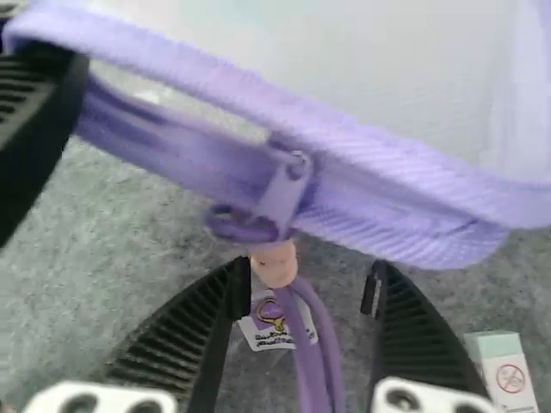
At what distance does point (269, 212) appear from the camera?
8.7 centimetres

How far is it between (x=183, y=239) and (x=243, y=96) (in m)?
0.12

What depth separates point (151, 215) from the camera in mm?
186

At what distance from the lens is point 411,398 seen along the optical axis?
76 millimetres

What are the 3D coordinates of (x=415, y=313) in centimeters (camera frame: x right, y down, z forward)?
(3.5, 2.8, 10.3)

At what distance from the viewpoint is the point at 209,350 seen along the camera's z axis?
3.69 inches

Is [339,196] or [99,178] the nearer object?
[339,196]

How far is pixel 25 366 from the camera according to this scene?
173mm

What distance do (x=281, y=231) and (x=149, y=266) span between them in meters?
0.11

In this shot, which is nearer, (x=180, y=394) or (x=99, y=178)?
(x=180, y=394)

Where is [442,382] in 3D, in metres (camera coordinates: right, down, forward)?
(0.033, 0.036, 0.081)

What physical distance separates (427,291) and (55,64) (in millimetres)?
154

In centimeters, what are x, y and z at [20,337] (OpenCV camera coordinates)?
(-12.0, 6.0, 17.7)

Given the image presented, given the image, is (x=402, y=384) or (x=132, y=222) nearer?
(x=402, y=384)

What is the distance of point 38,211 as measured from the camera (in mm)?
192

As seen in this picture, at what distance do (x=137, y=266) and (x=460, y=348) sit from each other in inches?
5.56

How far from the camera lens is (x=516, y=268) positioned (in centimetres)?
16.6

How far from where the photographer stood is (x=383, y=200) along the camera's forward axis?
0.09 meters

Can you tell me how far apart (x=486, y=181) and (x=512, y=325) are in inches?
4.34

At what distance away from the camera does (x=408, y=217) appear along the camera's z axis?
91 millimetres

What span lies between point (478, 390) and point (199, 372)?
0.190ft
